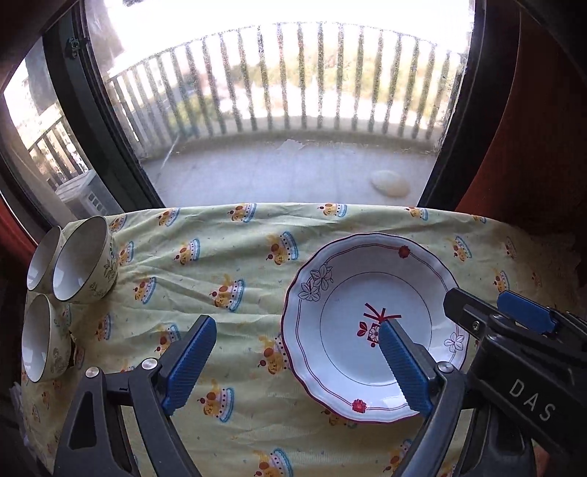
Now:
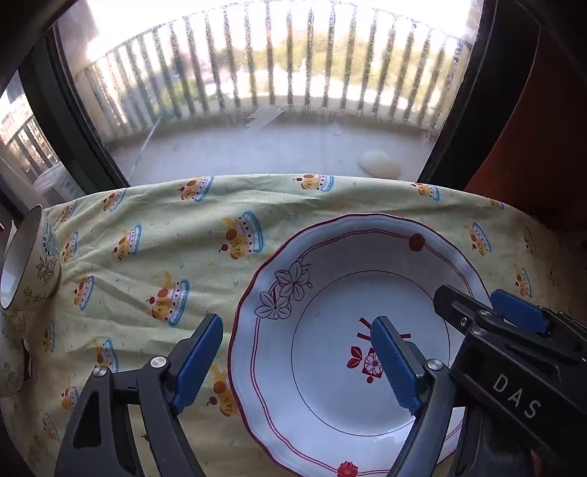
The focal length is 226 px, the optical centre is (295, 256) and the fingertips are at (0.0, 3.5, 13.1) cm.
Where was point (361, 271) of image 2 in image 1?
[366, 272]
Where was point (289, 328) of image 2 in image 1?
[318, 308]
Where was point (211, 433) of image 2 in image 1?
[260, 389]
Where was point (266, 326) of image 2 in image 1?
[305, 305]
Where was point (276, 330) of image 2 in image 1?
[310, 309]
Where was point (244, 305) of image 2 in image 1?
[292, 291]
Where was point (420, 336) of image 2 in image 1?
[408, 317]
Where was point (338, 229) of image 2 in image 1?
[350, 243]
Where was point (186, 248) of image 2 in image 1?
[240, 257]
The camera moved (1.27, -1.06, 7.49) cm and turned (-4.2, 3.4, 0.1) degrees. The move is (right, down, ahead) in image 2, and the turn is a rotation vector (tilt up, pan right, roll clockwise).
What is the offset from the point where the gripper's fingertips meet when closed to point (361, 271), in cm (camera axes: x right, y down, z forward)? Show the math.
Same point in image 1: (366, 272)
Lens distortion: small
With the camera's turn undone = (366, 272) rotated by (4.2, -3.4, -0.1) degrees = (351, 255)
Parallax in y = 255 - 271 = -16 px
Pixels from centre = 255 - 256 = -1 px
Depth = (focal length * move down - pixels from centre * move ahead) / parallax = (226 * (-1.06) - (-1) * 7.49) / (-16) = (-239.56 - (-7.49)) / (-16) = -232.07 / (-16) = 14.5 cm
Right of the camera = (x - centre x) * depth / focal length = (361 - 295) * 14.5 / 226 = 4.2 cm
Down from the camera = (y - centre y) * depth / focal length = (271 - 256) * 14.5 / 226 = 1.0 cm
From the fingertips = (right, down, depth) - fingertips = (4.2, 1.0, 14.5) - (0.0, 3.5, 13.1) = (4.2, -2.5, 1.4) cm
Between the fingers? no
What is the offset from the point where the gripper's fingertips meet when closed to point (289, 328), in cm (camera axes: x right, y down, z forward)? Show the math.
Same point in image 1: (318, 308)
Lens distortion: small
With the camera's turn undone = (318, 308) rotated by (4.2, -3.4, -0.1) degrees = (304, 291)
Parallax in y = 291 - 328 = -37 px
Pixels from centre = 291 - 256 = 35 px
Depth = (focal length * move down - pixels from centre * move ahead) / parallax = (226 * (-1.06) - 35 * 7.49) / (-37) = (-239.56 - 262.15) / (-37) = -501.71 / (-37) = 13.6 cm
Right of the camera ≈ -0.4 cm
Down from the camera ≈ 4.5 cm
From the fingertips = (right, down, depth) - fingertips = (-0.4, 4.5, 13.6) - (0.0, 3.5, 13.1) = (-0.4, 1.0, 0.5) cm
Between the fingers? maybe
